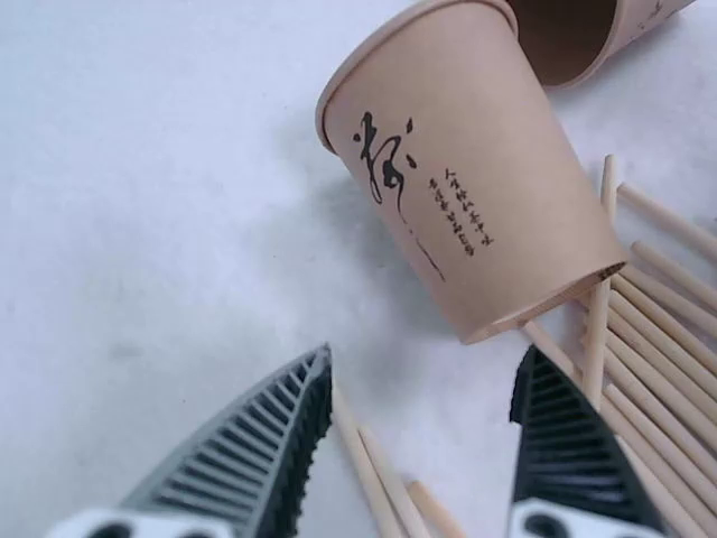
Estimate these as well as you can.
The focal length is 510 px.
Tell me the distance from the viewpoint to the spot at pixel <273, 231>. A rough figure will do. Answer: 0.18 m
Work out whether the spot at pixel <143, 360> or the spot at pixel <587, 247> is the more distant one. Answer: the spot at pixel <143, 360>
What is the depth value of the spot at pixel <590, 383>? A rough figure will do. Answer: 0.15 m
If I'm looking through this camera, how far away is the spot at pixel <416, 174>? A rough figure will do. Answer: 0.13 m
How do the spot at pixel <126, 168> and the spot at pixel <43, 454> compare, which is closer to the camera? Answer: the spot at pixel <43, 454>
